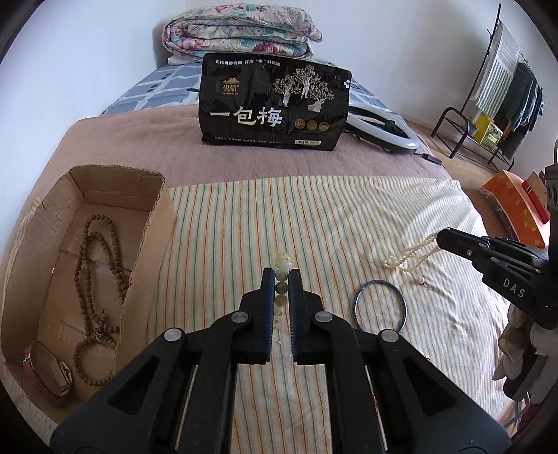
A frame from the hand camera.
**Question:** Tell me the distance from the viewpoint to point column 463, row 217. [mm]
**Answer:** roughly 317 mm

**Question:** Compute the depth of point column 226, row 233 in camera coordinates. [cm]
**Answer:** roughly 22.9 cm

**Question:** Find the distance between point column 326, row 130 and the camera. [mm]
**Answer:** roughly 328 mm

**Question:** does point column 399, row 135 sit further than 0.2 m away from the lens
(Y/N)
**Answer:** Y

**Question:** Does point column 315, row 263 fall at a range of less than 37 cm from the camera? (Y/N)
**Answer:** Y

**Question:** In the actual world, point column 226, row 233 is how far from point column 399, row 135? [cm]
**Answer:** roughly 48.2 cm

